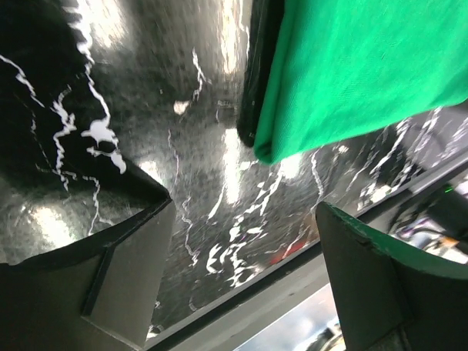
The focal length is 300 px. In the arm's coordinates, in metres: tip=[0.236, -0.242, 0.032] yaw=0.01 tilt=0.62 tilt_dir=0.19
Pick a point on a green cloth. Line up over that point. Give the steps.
Green cloth: at (375, 54)
Spot straight below the gripper: (219, 180)
Error right in the image ≈ 0.085 m
Error up in the image ≈ 0.056 m
Image right, in the arm's axes = (cos(yaw), sin(yaw)) = (cos(0.01), sin(0.01)) = (1.000, 0.010)
Image up, in the arm's axes = (-sin(yaw), cos(yaw)) = (-0.010, 1.000)
Move = error right × image right + error up × image up = 0.085 × (1.000, 0.010) + 0.056 × (-0.010, 1.000) = (0.084, 0.057) m
Target = tip + move = (0.236, -0.242) + (0.084, 0.057) = (0.320, -0.185) m
Length of the move = √(0.084² + 0.057²) = 0.102 m
Lined up to begin with (within 0.02 m)? 0.102 ≥ 0.02, so no
